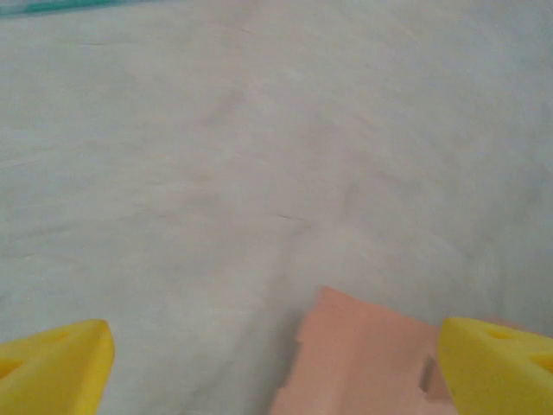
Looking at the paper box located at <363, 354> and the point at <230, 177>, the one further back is the point at <230, 177>.
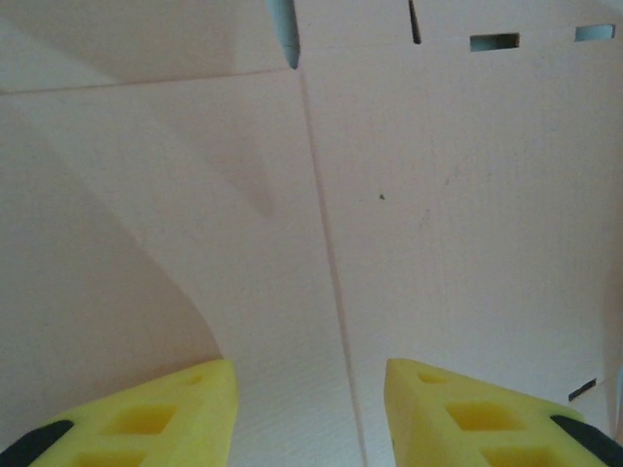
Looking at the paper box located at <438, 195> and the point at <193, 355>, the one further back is the paper box located at <438, 195>.
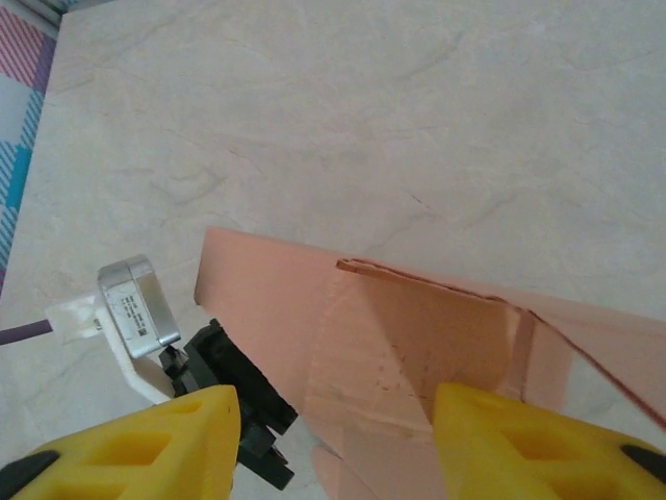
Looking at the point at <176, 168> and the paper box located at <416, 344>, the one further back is the point at <176, 168>.
